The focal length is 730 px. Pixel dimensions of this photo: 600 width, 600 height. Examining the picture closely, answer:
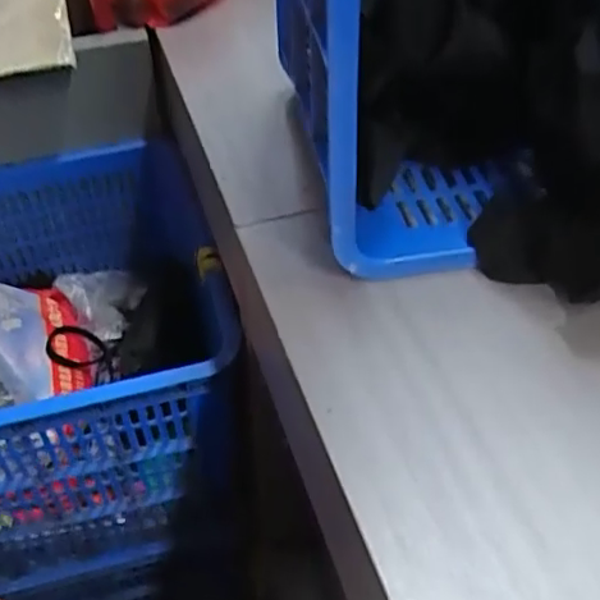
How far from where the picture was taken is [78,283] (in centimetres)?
100.7

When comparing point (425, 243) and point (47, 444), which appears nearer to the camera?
point (425, 243)

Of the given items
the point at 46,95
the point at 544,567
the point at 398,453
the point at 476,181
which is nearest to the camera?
the point at 544,567

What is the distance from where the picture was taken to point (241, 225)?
59.6 cm

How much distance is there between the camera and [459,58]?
55.9cm

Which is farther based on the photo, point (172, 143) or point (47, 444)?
point (172, 143)

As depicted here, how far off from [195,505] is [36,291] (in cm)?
36.6

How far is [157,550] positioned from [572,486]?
596mm

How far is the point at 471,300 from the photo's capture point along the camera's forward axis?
0.538 m

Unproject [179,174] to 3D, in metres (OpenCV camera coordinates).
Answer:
(-0.149, -0.155, 0.891)

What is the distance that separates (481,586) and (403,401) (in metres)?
0.124

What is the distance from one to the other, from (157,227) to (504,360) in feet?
1.868

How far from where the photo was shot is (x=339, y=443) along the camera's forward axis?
0.462m

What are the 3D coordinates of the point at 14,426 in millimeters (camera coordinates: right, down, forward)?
(-260, 116, 652)

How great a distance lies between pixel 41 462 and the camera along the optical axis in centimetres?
70.6

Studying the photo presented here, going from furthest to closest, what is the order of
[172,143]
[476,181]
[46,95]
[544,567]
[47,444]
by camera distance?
1. [172,143]
2. [46,95]
3. [47,444]
4. [476,181]
5. [544,567]

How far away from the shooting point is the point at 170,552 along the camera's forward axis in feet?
2.976

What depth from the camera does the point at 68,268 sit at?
39.36 inches

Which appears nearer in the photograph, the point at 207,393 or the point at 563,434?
the point at 563,434

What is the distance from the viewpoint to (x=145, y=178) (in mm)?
932

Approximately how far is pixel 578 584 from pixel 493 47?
1.205 feet

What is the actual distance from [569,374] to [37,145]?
66.1cm

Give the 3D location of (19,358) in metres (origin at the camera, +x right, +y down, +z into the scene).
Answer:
(-0.350, 0.074, 0.892)
